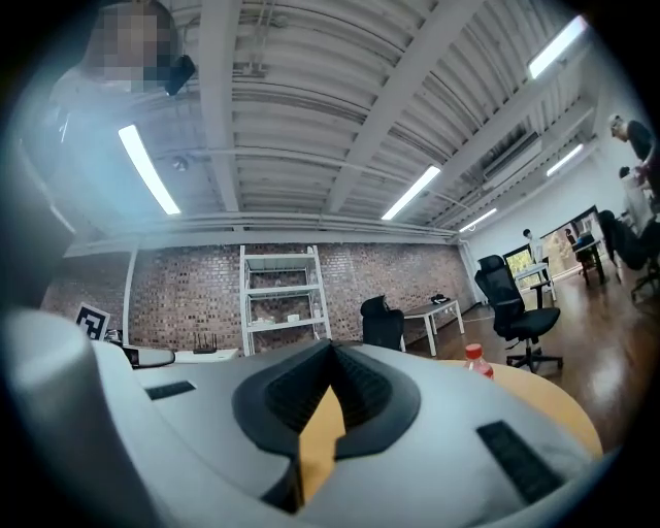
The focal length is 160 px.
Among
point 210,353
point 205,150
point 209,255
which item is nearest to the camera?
point 205,150

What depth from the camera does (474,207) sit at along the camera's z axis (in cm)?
301.5

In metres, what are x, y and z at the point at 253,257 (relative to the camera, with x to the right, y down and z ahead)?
(-0.921, -0.037, 1.659)

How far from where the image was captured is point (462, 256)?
4.354 meters

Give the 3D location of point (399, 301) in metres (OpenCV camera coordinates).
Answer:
(1.297, 0.813, 2.884)

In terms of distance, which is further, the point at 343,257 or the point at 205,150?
the point at 343,257

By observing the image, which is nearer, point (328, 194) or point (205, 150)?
point (205, 150)

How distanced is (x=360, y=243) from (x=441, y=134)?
2.297 metres

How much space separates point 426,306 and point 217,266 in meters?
3.691

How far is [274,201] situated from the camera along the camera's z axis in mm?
2363

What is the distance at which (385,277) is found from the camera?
9.759ft

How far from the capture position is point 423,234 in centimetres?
381.4

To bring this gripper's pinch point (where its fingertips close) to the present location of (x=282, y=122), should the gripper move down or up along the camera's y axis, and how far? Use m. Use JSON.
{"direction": "up", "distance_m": 1.486}

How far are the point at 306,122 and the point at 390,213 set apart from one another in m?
1.666

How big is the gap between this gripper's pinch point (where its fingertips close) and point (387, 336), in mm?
1090

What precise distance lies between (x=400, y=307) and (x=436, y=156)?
8.973 feet

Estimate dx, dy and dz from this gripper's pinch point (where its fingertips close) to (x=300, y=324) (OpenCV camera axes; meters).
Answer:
(-0.363, 0.657, 1.530)

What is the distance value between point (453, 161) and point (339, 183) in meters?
1.880

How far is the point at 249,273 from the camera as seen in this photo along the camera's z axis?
207.5cm

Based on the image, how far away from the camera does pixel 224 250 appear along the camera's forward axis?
212.5cm

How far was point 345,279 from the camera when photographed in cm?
267.6

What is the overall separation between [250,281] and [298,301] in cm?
78.1

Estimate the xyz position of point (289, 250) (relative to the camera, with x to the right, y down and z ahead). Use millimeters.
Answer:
(-746, -175, 2538)

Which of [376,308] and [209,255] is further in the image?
[209,255]

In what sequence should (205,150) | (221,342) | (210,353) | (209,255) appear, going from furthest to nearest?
1. (209,255)
2. (221,342)
3. (210,353)
4. (205,150)

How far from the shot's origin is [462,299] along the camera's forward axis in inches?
144.28

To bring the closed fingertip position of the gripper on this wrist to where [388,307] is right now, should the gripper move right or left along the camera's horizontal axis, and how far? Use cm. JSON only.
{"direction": "right", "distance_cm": 40.4}
